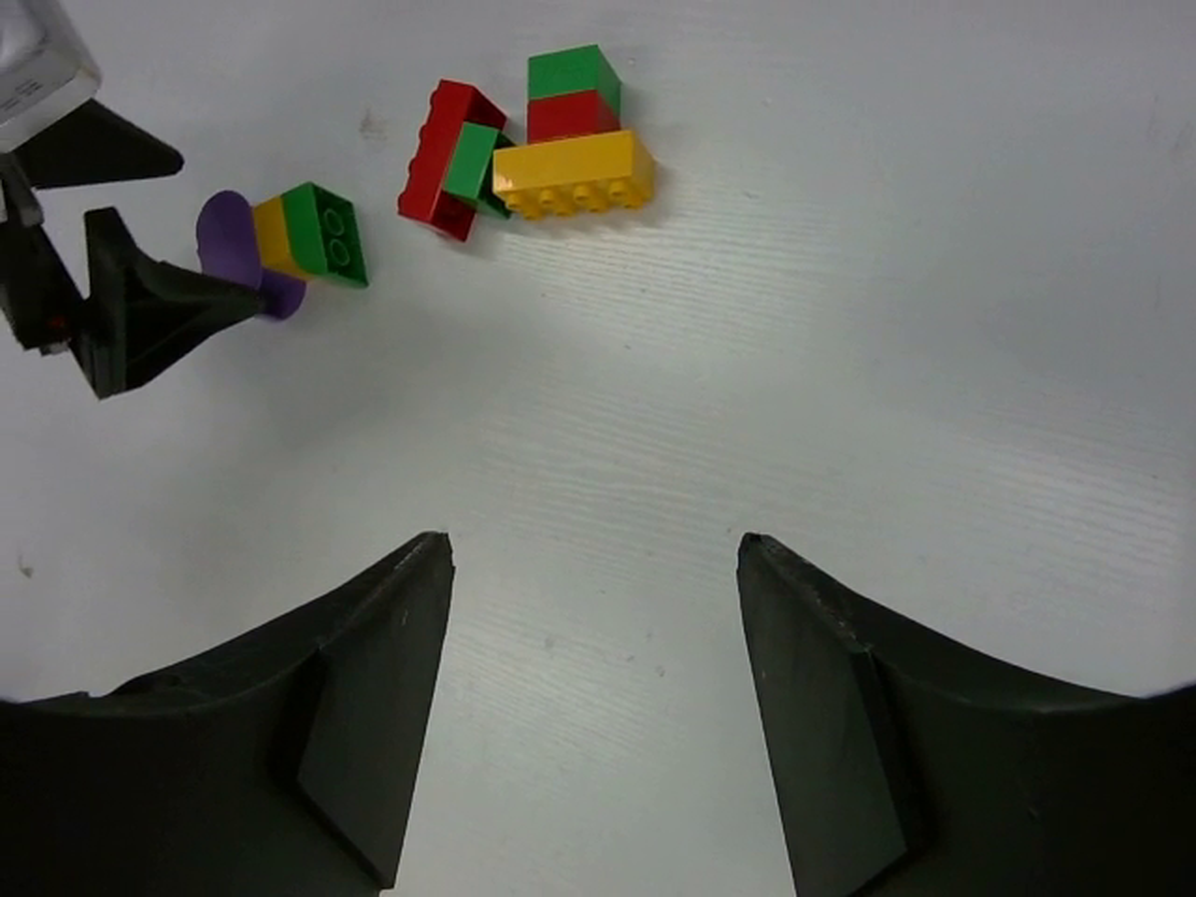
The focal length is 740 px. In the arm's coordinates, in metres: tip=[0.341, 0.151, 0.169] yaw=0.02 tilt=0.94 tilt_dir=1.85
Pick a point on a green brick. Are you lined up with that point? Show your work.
Green brick: at (322, 219)
Going straight down, the gripper lands at: (735, 510)
Gap right in the image ≈ -0.192 m
Gap up in the image ≈ 0.140 m
Image right, in the arm's axes = (cos(yaw), sin(yaw)) = (cos(0.02), sin(0.02)) = (1.000, 0.020)
Image up, in the arm's axes = (-sin(yaw), cos(yaw)) = (-0.020, 1.000)
Move = gap right × image right + gap up × image up = -0.192 × (1.000, 0.020) + 0.140 × (-0.020, 1.000) = (-0.195, 0.136) m
New position = tip + move = (0.341, 0.151) + (-0.195, 0.136) = (0.146, 0.287) m
Distance to move = √((-0.195)² + 0.136²) = 0.238 m
Lined up (within 0.02 m)? 0.238 ≥ 0.02, so no
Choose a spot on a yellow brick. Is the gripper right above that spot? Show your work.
Yellow brick: at (595, 172)
Going straight down, the gripper lands at: (735, 510)
Gap right in the image ≈ -0.049 m
Gap up in the image ≈ 0.138 m
Image right, in the arm's axes = (cos(yaw), sin(yaw)) = (cos(0.02), sin(0.02)) = (1.000, 0.020)
Image up, in the arm's axes = (-sin(yaw), cos(yaw)) = (-0.020, 1.000)
Move = gap right × image right + gap up × image up = -0.049 × (1.000, 0.020) + 0.138 × (-0.020, 1.000) = (-0.052, 0.137) m
New position = tip + move = (0.341, 0.151) + (-0.052, 0.137) = (0.289, 0.288) m
Distance to move = √((-0.052)² + 0.137²) = 0.147 m
Lined up (within 0.02 m)? 0.147 ≥ 0.02, so no
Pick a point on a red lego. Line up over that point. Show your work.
Red lego: at (580, 113)
Going straight down, the gripper lands at: (735, 510)
Gap right in the image ≈ -0.056 m
Gap up in the image ≈ 0.165 m
Image right, in the arm's axes = (cos(yaw), sin(yaw)) = (cos(0.02), sin(0.02)) = (1.000, 0.020)
Image up, in the arm's axes = (-sin(yaw), cos(yaw)) = (-0.020, 1.000)
Move = gap right × image right + gap up × image up = -0.056 × (1.000, 0.020) + 0.165 × (-0.020, 1.000) = (-0.059, 0.164) m
New position = tip + move = (0.341, 0.151) + (-0.059, 0.164) = (0.282, 0.315) m
Distance to move = √((-0.059)² + 0.164²) = 0.174 m
Already lined up (within 0.02 m)? 0.174 ≥ 0.02, so no
